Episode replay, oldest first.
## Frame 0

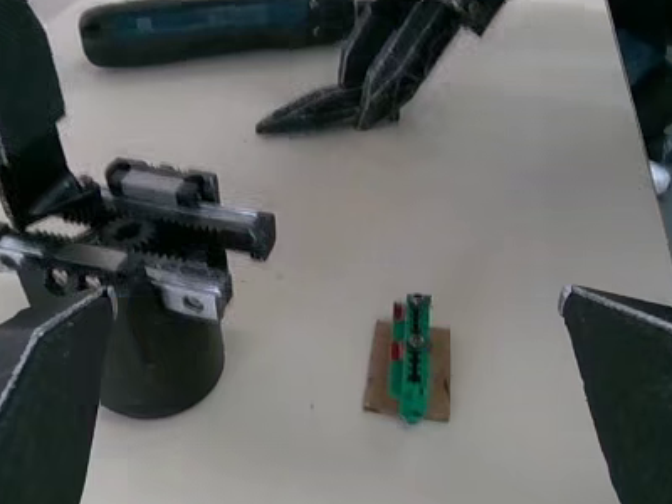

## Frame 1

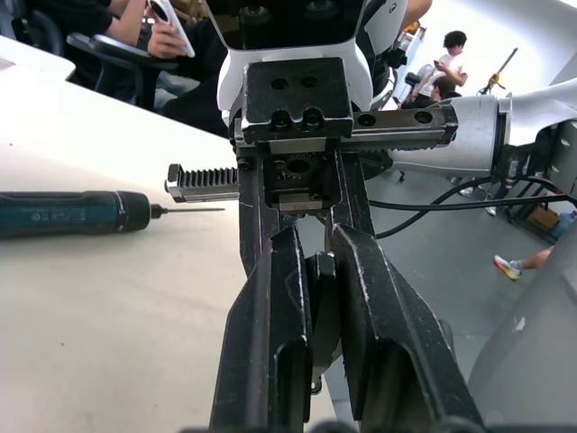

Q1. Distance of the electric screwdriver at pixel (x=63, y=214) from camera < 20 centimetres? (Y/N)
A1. N

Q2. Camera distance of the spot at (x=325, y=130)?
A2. roughly 11.0 centimetres

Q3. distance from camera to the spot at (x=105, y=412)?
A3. roughly 20.1 centimetres

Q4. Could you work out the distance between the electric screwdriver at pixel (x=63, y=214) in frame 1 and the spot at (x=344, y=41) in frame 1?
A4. roughly 25.4 centimetres

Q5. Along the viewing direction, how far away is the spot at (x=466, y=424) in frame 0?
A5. roughly 21.8 centimetres

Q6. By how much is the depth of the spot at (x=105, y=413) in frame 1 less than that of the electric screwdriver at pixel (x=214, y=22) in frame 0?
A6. 19.7 centimetres

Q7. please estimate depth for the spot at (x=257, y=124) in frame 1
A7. roughly 10.8 centimetres

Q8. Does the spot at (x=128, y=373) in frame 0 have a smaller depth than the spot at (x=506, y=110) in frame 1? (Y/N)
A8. Y

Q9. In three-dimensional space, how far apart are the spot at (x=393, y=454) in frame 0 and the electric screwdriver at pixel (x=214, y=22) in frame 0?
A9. roughly 29.2 centimetres

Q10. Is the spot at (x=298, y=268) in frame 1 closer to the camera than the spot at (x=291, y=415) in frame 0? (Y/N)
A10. Y

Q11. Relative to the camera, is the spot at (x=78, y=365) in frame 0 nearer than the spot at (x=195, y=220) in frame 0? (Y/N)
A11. Y

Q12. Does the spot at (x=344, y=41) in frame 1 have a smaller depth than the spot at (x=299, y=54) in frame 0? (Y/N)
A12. Y

